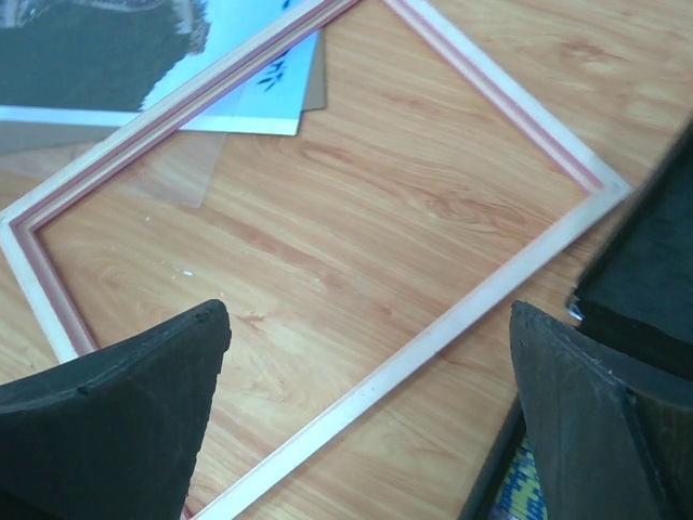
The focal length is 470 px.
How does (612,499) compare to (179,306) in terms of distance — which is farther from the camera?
(179,306)

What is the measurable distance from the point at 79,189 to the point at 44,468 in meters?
0.437

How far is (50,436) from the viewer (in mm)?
75

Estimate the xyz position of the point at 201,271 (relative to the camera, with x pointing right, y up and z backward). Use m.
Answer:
(-0.124, -0.010, -0.411)

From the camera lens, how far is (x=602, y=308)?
29.6 centimetres

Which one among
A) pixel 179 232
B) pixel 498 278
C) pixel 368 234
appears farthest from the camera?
pixel 179 232

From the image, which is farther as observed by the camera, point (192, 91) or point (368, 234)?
point (192, 91)

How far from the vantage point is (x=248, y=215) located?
0.419 m

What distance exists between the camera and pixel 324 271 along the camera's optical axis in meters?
0.390

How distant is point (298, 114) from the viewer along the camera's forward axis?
43.6 centimetres

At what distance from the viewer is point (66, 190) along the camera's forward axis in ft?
1.468

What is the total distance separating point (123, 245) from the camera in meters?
0.434

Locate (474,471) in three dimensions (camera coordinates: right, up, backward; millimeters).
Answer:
(91, -150, -323)

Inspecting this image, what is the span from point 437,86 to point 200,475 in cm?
38.1

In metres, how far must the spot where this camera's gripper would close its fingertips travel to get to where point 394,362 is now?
0.203

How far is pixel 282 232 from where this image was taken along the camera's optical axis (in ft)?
1.337

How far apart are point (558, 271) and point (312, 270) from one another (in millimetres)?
198

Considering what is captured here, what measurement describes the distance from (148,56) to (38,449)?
50.5 centimetres

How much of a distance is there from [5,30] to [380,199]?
0.475 metres

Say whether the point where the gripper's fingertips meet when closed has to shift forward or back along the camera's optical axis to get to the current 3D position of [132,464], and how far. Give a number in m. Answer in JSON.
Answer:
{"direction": "back", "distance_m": 0.051}

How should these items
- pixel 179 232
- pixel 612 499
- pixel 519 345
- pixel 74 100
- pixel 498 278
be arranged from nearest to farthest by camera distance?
pixel 612 499, pixel 519 345, pixel 498 278, pixel 179 232, pixel 74 100

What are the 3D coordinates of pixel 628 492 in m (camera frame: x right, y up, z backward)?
(0.046, -0.038, -0.071)

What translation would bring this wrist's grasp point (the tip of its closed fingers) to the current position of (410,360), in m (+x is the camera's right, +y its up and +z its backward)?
(0.042, -0.057, -0.191)

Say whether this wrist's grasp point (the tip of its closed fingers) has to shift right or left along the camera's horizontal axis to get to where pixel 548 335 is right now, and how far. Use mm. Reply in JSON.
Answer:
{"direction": "right", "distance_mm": 43}

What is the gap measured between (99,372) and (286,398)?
0.936 feet

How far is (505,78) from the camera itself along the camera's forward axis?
1.279 feet

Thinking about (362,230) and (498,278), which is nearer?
(498,278)
